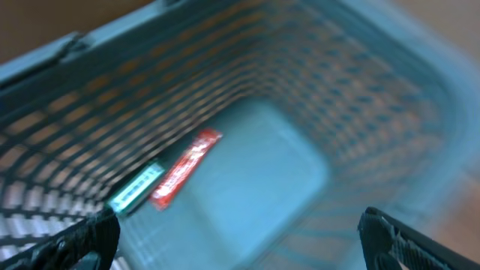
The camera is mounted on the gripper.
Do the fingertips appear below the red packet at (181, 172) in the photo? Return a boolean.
true
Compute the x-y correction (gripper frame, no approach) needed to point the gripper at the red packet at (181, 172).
left 10.3 cm, down 17.1 cm
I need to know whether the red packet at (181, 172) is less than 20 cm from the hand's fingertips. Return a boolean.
false
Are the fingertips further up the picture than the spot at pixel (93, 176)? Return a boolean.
false
